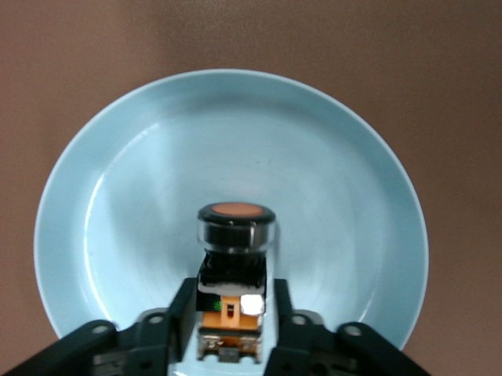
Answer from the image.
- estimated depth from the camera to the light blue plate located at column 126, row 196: 15.2 cm
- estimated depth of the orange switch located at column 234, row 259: 12.8 cm
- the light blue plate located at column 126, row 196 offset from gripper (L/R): 5.3 cm to the left
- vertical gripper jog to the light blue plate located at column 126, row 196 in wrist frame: 6.1 cm up
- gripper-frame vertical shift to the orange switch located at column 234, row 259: 3.7 cm up
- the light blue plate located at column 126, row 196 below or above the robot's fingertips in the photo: above
